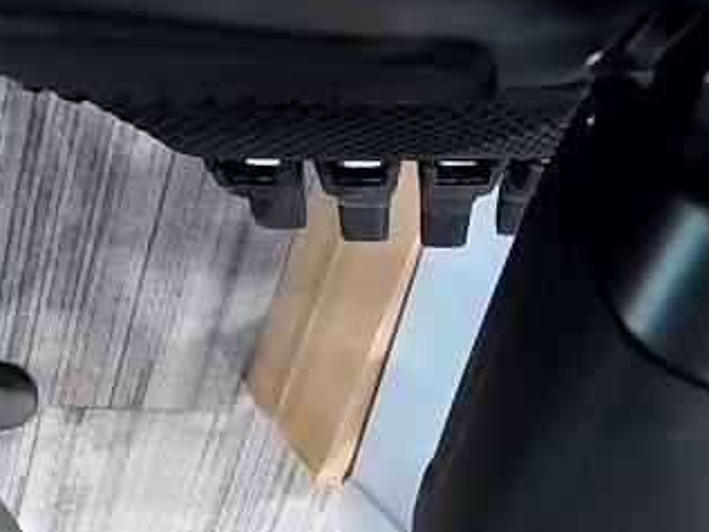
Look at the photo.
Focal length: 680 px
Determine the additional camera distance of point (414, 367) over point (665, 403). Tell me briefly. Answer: Behind point (665, 403), at a greater camera distance, sits point (414, 367), by 46.6 centimeters.
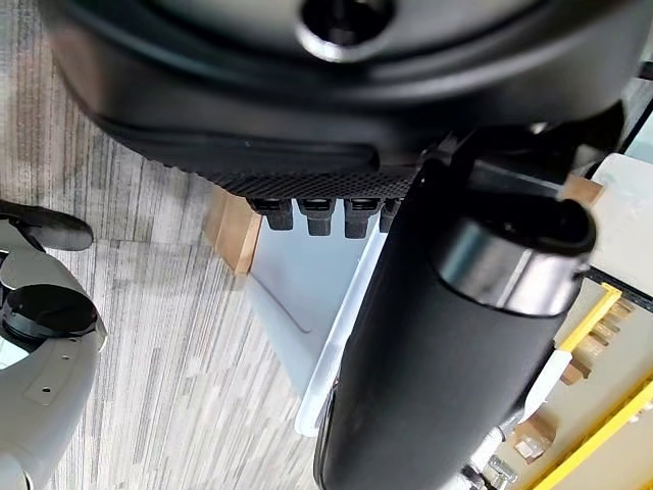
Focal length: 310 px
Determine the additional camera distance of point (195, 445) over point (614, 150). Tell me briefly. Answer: Behind point (614, 150), at a greater camera distance, sits point (195, 445), by 100.4 centimeters.
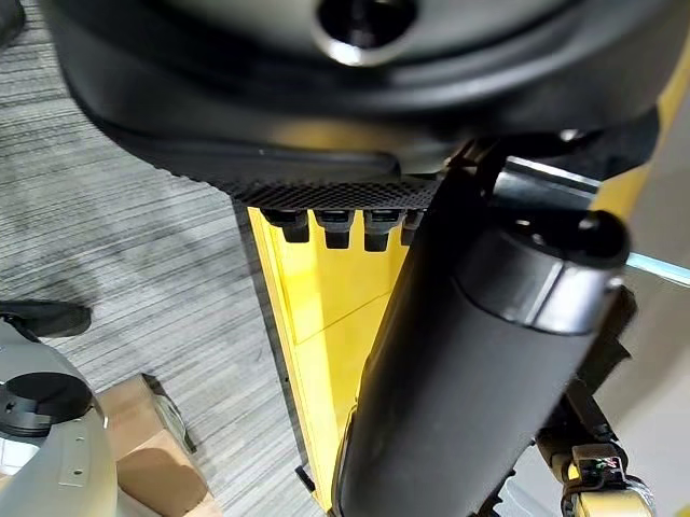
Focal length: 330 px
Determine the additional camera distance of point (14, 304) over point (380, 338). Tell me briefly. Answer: Behind point (380, 338), at a greater camera distance, sits point (14, 304), by 43.0 centimeters.
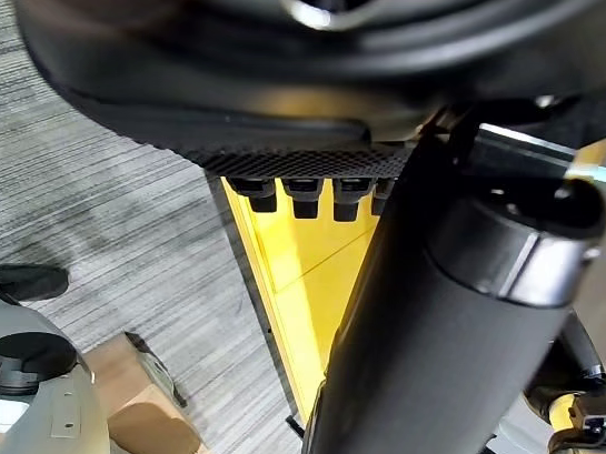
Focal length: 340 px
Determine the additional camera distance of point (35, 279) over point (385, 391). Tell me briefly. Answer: Behind point (385, 391), at a greater camera distance, sits point (35, 279), by 52.2 centimeters.
